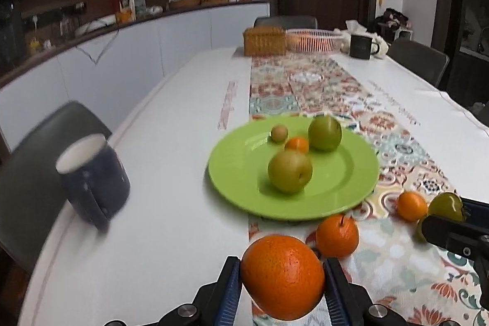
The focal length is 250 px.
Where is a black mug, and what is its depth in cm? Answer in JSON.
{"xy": [95, 182], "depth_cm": 23.8}
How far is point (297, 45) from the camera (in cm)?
89.9
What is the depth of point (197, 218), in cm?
28.0
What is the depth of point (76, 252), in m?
0.236
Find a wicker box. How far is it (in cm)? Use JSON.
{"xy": [260, 40], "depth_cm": 81.1}
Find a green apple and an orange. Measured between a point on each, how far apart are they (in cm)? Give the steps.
Green apple: at (290, 167), depth ≈ 27.1 cm
Orange: at (281, 269), depth ≈ 9.9 cm
Difference in the image plane ≈ 6.3 cm
Depth difference = 27.1 - 9.9 = 17.2 cm
Total distance = √(difference in the image plane² + depth difference²) = √(6.3² + 17.2²) = 18.3 cm
